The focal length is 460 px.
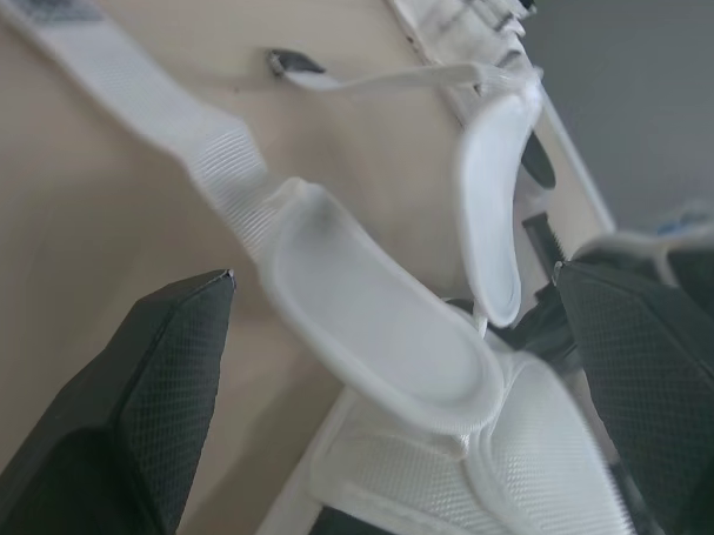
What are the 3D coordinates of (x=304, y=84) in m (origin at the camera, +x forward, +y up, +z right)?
(0.216, 0.086, -0.025)

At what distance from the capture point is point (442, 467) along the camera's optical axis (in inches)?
4.39

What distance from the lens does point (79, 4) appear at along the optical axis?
0.139 meters

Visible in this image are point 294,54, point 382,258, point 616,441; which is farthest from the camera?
point 294,54

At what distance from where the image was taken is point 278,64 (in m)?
0.211

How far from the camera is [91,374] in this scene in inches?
2.45

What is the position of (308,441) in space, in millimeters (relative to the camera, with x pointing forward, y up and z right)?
(133, -50, -14)

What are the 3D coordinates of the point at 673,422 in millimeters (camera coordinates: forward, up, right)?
(64, -22, 44)

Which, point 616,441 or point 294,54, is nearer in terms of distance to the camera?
point 616,441

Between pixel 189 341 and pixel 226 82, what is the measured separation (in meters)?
0.143

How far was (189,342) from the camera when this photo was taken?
2.96 inches

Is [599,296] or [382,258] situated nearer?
[599,296]

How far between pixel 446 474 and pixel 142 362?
79mm

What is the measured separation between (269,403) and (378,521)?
44mm

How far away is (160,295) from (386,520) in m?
0.071

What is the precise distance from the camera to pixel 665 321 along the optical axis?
0.067m

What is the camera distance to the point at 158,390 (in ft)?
0.211

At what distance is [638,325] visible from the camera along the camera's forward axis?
0.238 feet

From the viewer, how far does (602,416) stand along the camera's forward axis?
85 millimetres

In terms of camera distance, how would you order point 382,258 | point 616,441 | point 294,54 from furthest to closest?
point 294,54 → point 382,258 → point 616,441

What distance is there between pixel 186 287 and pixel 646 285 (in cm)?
8.0
